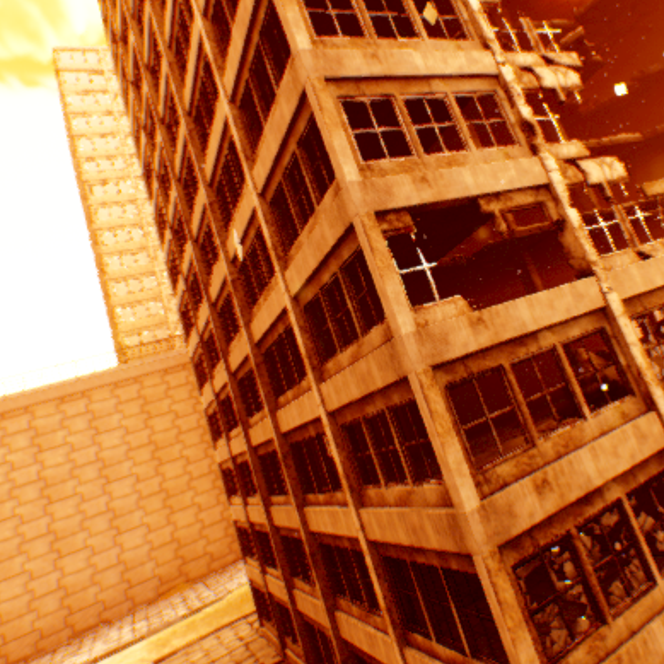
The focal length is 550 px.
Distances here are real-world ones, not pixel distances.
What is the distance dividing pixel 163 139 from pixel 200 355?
38.2 ft

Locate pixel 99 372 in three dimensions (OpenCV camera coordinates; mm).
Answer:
(-19322, 3029, 50641)

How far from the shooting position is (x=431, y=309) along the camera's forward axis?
390 inches

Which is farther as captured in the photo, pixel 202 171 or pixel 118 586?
pixel 118 586

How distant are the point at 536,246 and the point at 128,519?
41431 millimetres

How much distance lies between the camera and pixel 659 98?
24.6m

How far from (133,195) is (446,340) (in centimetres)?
6263

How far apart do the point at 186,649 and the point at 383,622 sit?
24.1 m

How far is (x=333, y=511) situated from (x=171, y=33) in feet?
57.5

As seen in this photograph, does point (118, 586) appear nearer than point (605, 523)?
No

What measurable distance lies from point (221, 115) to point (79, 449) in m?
39.8

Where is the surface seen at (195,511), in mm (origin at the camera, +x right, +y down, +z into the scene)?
(-10955, 14567, 50377)

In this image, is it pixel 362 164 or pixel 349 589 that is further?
pixel 349 589

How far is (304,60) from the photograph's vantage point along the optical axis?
33.9ft

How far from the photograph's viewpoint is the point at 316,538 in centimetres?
1797

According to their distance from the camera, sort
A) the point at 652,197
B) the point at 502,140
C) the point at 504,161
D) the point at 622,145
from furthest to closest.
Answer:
the point at 502,140
the point at 622,145
the point at 652,197
the point at 504,161

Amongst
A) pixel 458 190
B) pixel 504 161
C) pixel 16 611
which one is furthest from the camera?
pixel 16 611

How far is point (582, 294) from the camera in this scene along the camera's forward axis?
36.0ft

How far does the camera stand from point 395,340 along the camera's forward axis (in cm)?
970

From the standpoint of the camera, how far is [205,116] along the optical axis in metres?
18.6

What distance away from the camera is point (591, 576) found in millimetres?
9493

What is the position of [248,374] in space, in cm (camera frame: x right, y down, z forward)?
(-302, 147, 2183)

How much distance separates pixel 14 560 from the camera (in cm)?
4620
